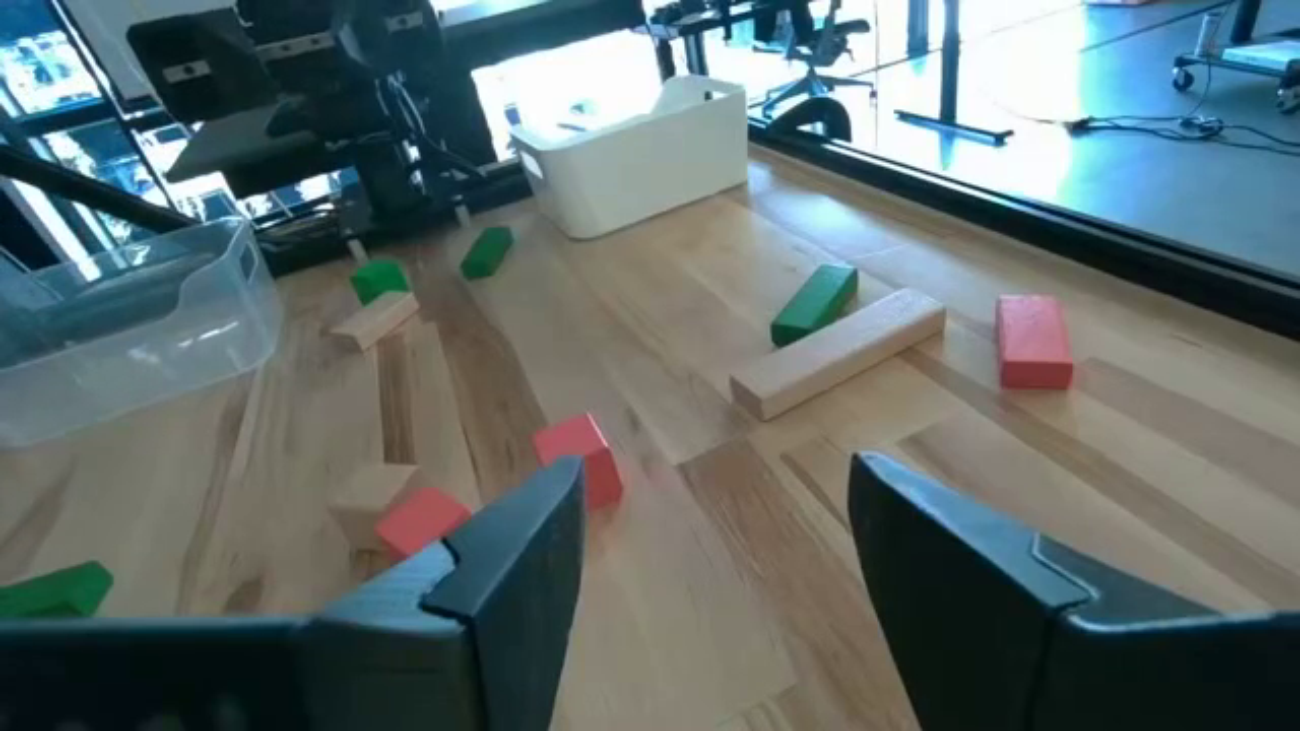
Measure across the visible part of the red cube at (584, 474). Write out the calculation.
Physical size: about 4.2 cm
Endpoints: (558, 422), (600, 506)
Size in pixels = sqrt((600 - 558)^2 + (506 - 422)^2) = 94 px
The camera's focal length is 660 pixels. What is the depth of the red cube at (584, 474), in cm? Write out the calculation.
Depth = focal length * physical size / size in pixels = 660 * 4.2 / 94 = 29.5 cm
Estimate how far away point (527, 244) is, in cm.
58.8
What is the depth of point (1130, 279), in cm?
36.3
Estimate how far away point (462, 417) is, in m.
0.38
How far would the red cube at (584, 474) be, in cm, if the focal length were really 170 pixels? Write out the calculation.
Depth = focal length * physical size / size in pixels = 170 * 4.2 / 94 = 7.6 cm
